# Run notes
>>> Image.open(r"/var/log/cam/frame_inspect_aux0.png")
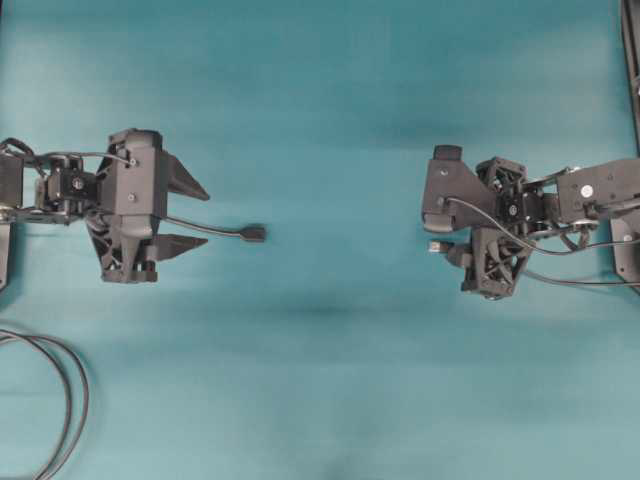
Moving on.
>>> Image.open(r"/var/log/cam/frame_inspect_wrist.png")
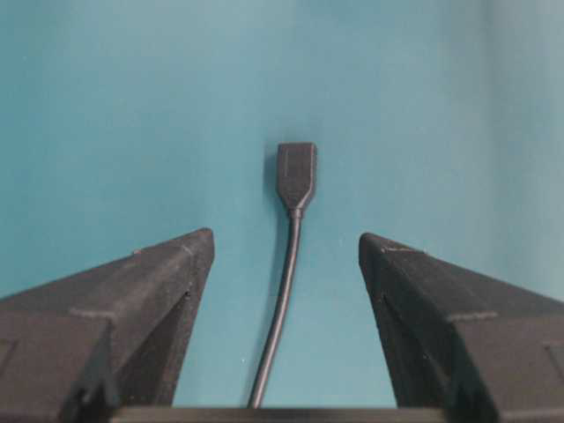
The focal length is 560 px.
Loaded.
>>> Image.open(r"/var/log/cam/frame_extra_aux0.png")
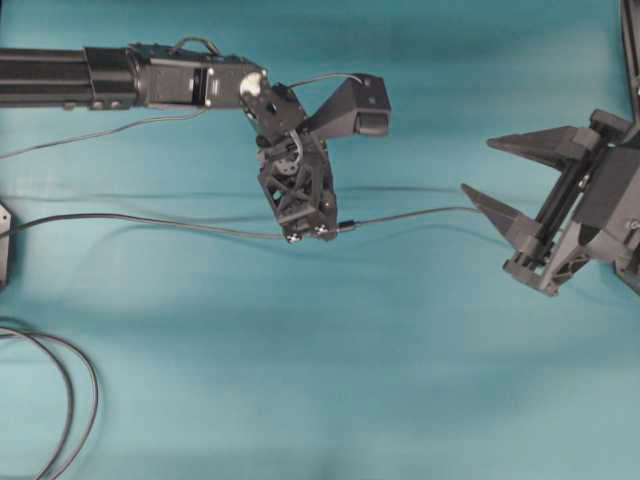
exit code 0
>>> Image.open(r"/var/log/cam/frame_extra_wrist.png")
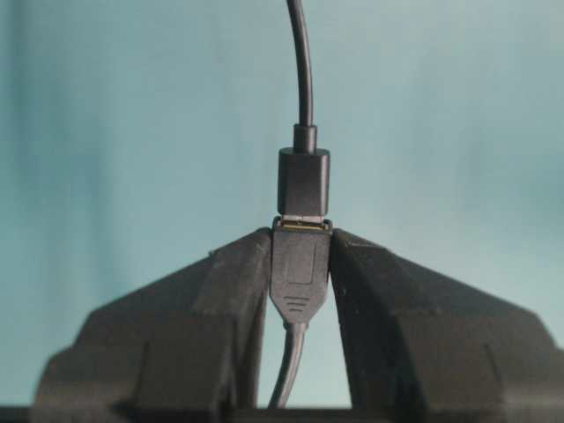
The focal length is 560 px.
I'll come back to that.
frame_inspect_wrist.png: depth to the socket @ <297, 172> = 275 mm
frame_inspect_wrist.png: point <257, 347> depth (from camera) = 280 mm
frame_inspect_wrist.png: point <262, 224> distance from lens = 288 mm
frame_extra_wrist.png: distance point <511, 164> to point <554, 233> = 65 mm
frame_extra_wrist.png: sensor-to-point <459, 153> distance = 323 mm
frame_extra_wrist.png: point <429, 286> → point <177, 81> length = 173 mm
